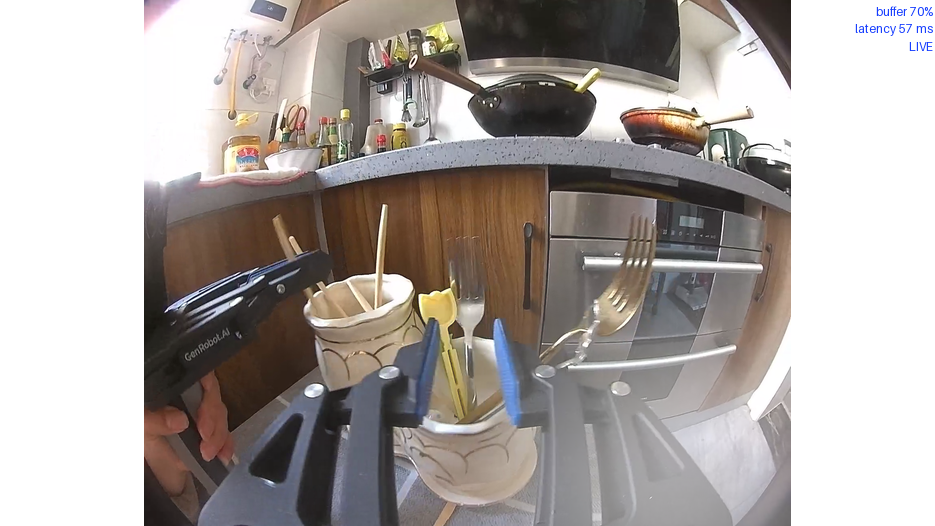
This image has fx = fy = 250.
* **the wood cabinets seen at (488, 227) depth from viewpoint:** 0.413 m
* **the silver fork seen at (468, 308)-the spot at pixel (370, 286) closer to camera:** the silver fork seen at (468, 308)
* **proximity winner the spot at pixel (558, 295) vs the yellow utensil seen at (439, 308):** the yellow utensil seen at (439, 308)
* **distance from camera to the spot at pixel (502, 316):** 0.457 m
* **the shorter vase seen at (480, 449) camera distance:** 0.102 m
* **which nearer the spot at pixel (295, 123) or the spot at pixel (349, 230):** the spot at pixel (349, 230)
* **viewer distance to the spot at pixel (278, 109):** 0.704 m
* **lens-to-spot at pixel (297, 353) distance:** 0.418 m
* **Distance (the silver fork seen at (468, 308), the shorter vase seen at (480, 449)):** 0.091 m
